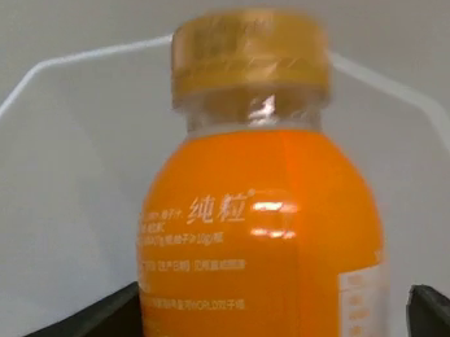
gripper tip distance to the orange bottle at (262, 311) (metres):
0.038
